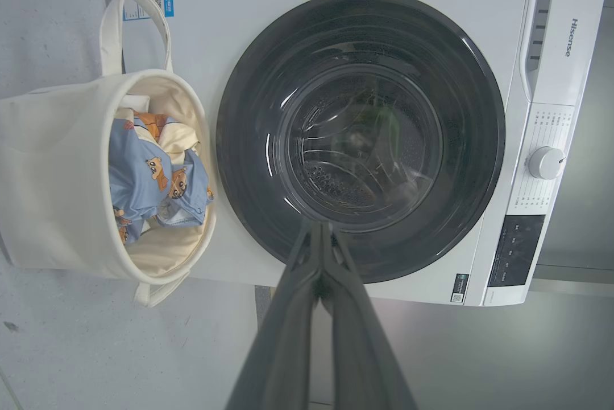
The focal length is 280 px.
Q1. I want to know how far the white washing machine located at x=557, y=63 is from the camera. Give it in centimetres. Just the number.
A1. 42.1

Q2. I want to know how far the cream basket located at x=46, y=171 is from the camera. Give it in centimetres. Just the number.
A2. 31.4

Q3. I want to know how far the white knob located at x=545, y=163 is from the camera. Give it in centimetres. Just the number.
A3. 45.4

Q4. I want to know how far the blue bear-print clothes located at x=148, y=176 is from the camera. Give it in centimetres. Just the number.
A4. 34.7

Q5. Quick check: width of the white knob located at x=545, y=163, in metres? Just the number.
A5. 0.052

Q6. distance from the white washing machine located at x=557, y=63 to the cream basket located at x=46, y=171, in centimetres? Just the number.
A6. 72.3

